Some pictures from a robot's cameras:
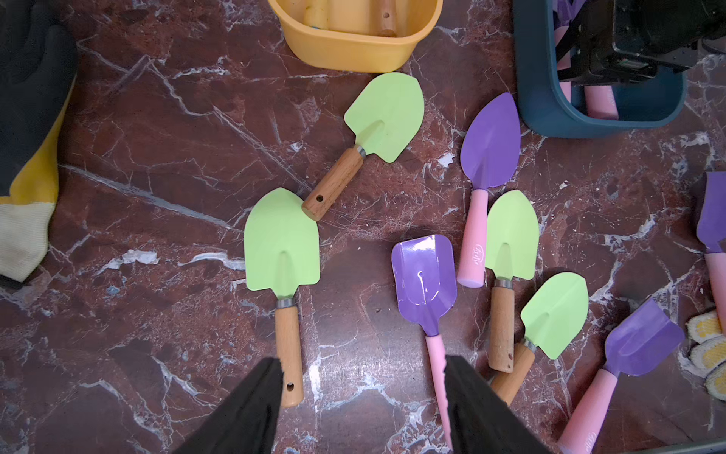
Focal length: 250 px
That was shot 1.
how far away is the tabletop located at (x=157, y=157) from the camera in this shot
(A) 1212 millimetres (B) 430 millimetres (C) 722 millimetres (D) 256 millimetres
D

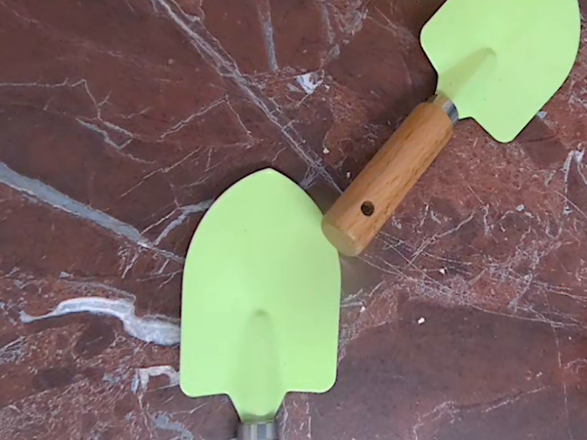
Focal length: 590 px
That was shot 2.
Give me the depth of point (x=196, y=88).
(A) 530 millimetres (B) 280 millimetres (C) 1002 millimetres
B

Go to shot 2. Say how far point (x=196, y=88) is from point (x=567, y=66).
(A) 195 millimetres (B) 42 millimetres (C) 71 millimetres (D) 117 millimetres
A

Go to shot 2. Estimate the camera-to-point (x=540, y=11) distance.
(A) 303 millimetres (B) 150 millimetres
A

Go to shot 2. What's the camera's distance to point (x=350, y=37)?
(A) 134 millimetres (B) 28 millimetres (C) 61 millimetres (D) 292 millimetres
D

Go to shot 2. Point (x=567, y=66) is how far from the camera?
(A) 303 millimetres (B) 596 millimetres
A

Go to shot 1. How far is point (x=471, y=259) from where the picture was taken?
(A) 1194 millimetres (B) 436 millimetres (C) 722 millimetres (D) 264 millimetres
D

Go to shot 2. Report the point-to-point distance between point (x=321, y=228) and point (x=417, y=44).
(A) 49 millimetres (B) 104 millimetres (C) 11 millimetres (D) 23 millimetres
B

